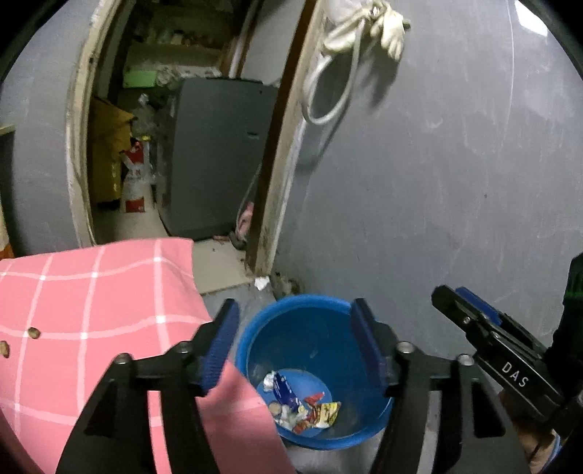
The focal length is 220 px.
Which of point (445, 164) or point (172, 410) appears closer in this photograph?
point (172, 410)

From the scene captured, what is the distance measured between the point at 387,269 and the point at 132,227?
138.3 cm

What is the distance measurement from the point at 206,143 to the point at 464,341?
4.022 ft

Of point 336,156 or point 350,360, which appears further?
point 336,156

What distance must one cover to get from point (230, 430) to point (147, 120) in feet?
5.421

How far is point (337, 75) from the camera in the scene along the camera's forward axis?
60.9 cm

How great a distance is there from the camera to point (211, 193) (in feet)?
3.451

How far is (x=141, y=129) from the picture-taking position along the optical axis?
1.106 metres

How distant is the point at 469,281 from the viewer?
44.1cm

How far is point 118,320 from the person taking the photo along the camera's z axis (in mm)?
178

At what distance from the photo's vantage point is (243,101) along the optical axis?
88.1 centimetres

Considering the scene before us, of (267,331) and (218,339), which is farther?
(267,331)

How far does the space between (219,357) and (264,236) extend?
88.3 centimetres

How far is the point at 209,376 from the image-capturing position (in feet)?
0.226

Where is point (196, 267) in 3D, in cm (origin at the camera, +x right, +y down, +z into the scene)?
(-46.7, 10.7, 101.5)

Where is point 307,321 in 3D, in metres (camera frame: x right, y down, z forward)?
(0.028, 0.150, 0.424)

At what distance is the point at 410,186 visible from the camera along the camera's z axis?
1.804 feet

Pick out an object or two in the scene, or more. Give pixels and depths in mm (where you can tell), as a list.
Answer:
- trash [302, 405]: 439 mm
- grey wall [437, 182]: 483 mm
- pink checked cloth [91, 310]
- blue bucket [313, 368]: 512 mm
